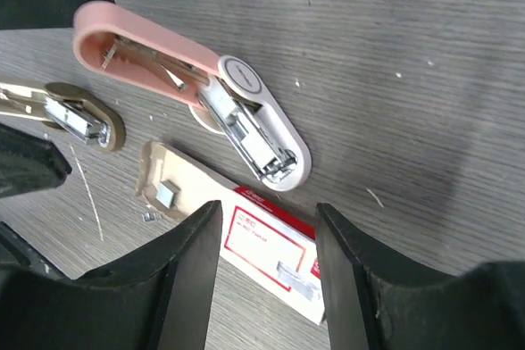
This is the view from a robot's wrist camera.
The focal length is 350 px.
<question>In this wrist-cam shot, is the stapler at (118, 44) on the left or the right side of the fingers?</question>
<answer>left</answer>
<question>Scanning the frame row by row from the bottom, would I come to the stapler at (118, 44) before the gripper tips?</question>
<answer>no</answer>
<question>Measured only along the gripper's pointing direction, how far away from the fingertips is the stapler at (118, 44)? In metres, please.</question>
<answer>0.041 metres</answer>
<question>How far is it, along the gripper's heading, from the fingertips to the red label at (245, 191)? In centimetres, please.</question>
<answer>2.3 centimetres</answer>
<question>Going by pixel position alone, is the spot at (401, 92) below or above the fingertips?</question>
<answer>above</answer>
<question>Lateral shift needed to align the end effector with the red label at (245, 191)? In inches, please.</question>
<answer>left 0.5 inches</answer>
